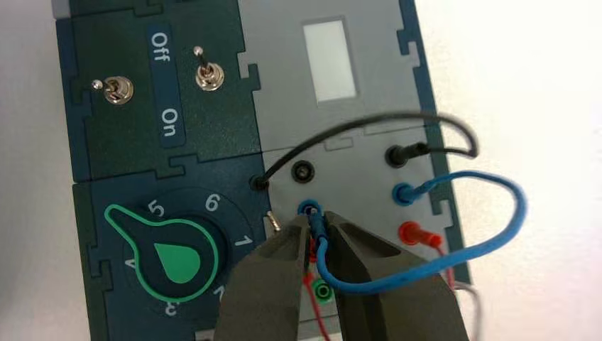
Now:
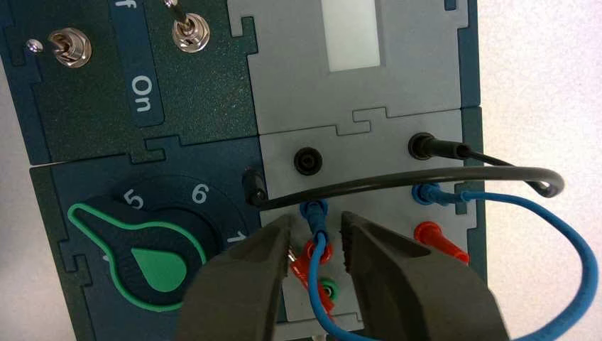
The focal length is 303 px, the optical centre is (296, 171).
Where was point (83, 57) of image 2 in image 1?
[126, 96]
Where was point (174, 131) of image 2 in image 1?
[194, 150]
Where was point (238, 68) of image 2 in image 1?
[245, 101]
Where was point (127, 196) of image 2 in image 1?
[151, 205]
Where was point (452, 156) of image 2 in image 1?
[415, 154]
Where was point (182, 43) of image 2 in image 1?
[203, 83]
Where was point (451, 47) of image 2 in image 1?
[410, 80]
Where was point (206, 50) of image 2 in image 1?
[221, 88]
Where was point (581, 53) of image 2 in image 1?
[526, 94]
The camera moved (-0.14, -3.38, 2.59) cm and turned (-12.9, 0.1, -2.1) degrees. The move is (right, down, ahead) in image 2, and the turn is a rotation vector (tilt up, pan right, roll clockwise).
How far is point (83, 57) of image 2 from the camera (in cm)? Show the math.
Match in image 1: (126, 96)
Lens distortion: small
Without the rotation = (126, 96) rotated by (12.9, -0.1, 2.1) degrees = (114, 11)
Shift in y = 11 - 57 = -46 px
Pixels from centre = 11 - 171 = -160 px
Depth = (focal length * move down - pixels from centre * move ahead) / shift = (303 * (-3.38) - (-160) * 2.59) / (-46) = (-1024.14 - (-414.4)) / (-46) = -609.74 / (-46) = 13.3 cm
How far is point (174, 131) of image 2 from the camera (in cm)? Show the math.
Match in image 1: (194, 150)
Lens distortion: small
Without the rotation = (194, 150) rotated by (12.9, -0.1, 2.1) degrees = (191, 75)
Shift in y = 75 - 131 = -56 px
Pixels from centre = 75 - 171 = -96 px
Depth = (focal length * move down - pixels from centre * move ahead) / shift = (303 * (-3.38) - (-96) * 2.59) / (-56) = (-1024.14 - (-248.64)) / (-56) = -775.5 / (-56) = 13.8 cm
